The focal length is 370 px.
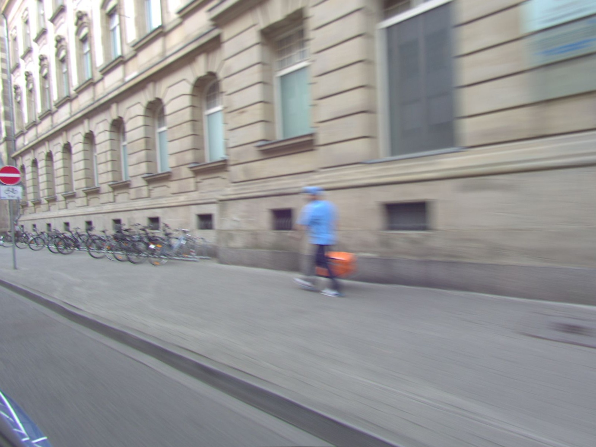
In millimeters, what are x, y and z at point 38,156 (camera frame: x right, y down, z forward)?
(-17024, -4258, 24703)

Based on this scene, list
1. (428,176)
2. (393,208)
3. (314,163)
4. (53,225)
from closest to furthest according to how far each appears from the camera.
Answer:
(428,176) → (393,208) → (314,163) → (53,225)

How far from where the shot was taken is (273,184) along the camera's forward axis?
346 inches

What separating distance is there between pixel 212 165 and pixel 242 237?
3.15 metres

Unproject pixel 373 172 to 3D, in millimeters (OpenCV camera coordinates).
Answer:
(1369, -886, 6653)

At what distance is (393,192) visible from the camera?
6.27 meters

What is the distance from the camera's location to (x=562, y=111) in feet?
15.9

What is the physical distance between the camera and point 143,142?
48.3 ft

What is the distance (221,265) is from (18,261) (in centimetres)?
1065

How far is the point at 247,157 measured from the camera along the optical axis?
31.3 feet

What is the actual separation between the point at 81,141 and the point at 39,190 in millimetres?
10044

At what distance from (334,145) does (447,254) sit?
3006 millimetres

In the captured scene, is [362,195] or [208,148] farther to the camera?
[208,148]

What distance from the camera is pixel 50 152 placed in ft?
75.2

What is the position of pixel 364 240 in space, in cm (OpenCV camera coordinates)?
(119, 29, 661)

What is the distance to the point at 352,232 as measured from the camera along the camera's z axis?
22.3 ft

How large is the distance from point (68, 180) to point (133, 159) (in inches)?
354

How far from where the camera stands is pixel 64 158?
21.6m

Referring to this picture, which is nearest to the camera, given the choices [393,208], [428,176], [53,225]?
[428,176]

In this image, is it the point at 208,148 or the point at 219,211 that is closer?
the point at 219,211

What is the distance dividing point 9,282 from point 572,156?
471 inches

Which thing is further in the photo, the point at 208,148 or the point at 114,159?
the point at 114,159

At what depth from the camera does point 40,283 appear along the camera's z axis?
8.99 metres
